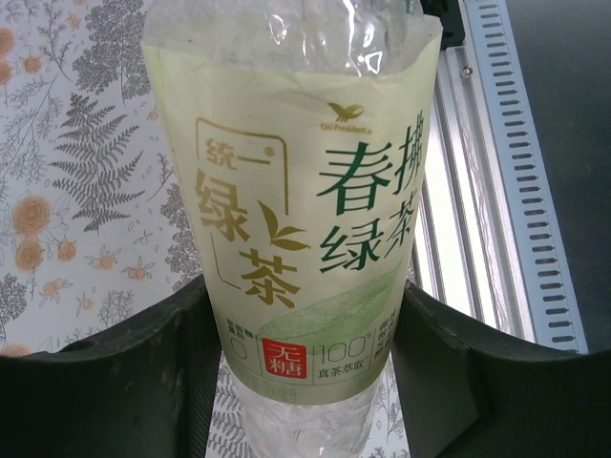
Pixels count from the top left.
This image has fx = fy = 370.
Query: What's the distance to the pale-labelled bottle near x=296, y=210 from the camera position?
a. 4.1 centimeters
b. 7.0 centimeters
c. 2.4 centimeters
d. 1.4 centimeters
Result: b. 7.0 centimeters
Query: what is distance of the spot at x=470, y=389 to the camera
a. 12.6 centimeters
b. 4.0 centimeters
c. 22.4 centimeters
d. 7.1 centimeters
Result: d. 7.1 centimeters
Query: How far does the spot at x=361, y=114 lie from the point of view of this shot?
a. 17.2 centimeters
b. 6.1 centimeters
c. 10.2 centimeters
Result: b. 6.1 centimeters
